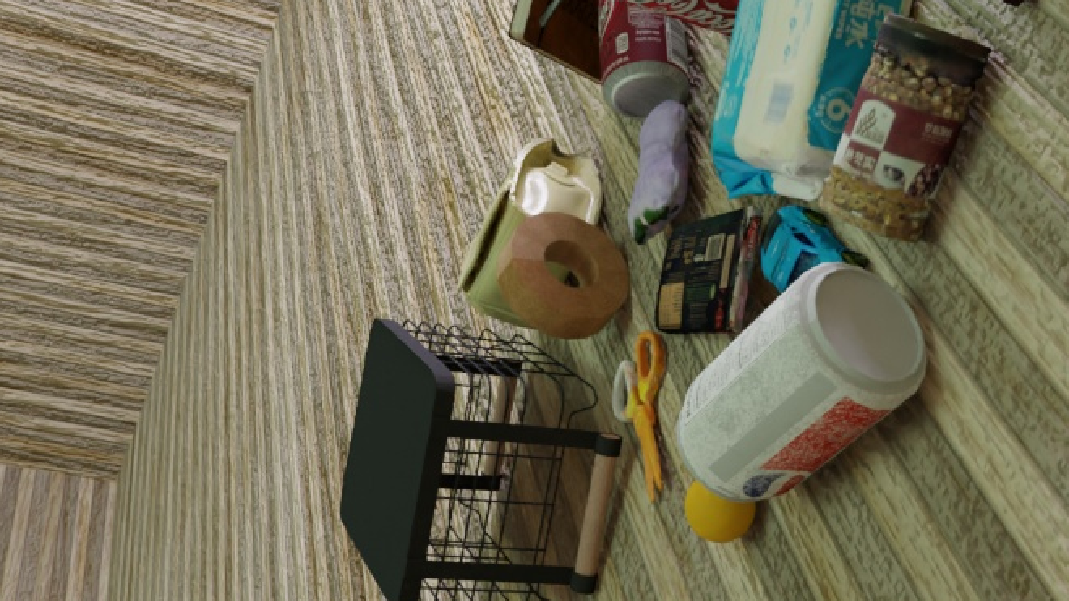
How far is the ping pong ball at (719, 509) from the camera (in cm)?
83.8
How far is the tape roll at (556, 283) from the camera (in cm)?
107.1
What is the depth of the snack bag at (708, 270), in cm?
93.0
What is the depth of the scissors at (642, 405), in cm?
99.0
